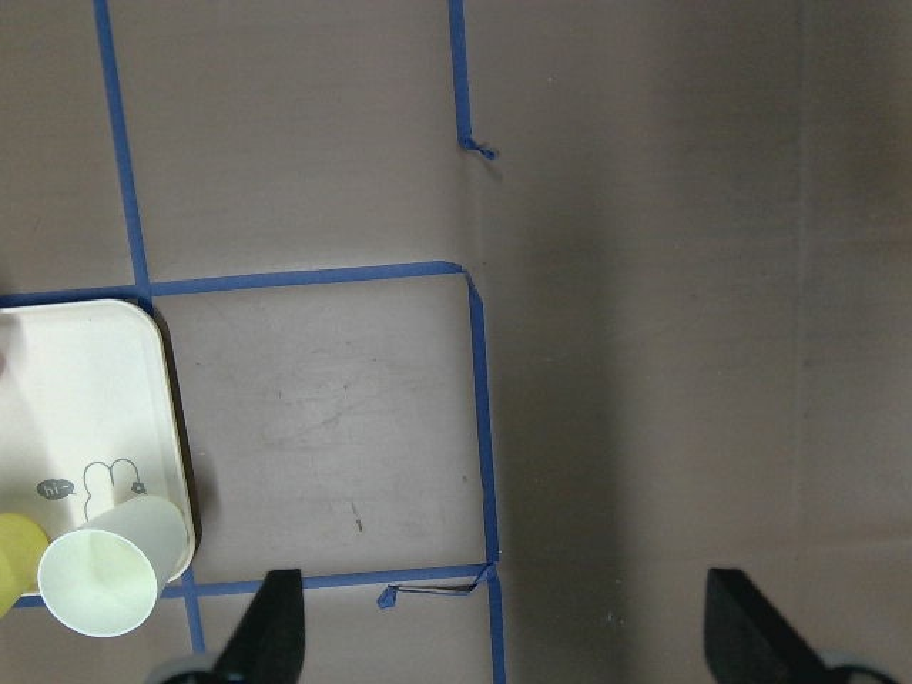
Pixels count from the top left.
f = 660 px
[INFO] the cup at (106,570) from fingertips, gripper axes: Left by 0.27 meters, then down by 0.14 meters, then forward by 0.31 meters.
